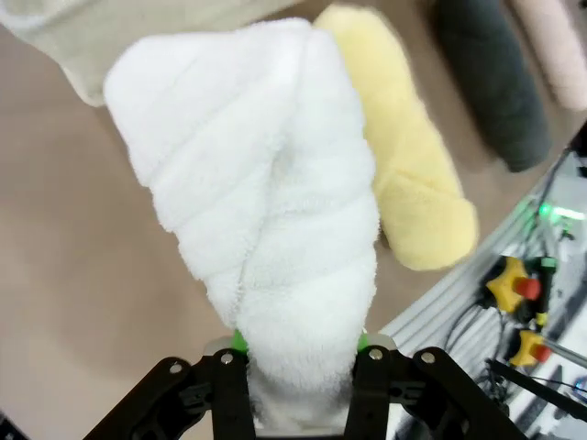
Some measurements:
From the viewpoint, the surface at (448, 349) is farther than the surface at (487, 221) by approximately 201 mm.
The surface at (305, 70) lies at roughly 78 mm from the camera.
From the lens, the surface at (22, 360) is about 228 mm away.
